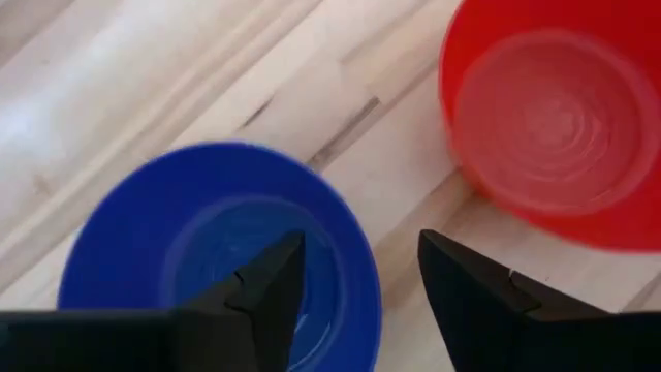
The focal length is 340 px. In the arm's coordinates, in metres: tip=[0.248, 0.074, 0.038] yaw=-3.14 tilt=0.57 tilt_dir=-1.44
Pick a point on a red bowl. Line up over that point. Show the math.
Red bowl: at (549, 83)
Where the gripper would land: (363, 251)
Gap right in the picture: about 0.093 m
Gap up in the picture: about 0.082 m
Picture right, in the arm's axes = (cos(yaw), sin(yaw)) = (cos(-3.14), sin(-3.14)) = (-1.000, -0.002)
Picture up, in the arm's axes = (-sin(yaw), cos(yaw)) = (0.002, -1.000)
Move = gap right * picture right + gap up * picture up = 0.093 * (-1.000, -0.002) + 0.082 * (0.002, -1.000) = (-0.093, -0.082) m
Target = tip + move = (0.248, 0.074) + (-0.093, -0.082) = (0.155, -0.008) m
Length of the move = sqrt((-0.093)^2 + (-0.082)^2) = 0.124 m
Lined up to begin with (within 0.02 m)? 0.124 >= 0.02, so no
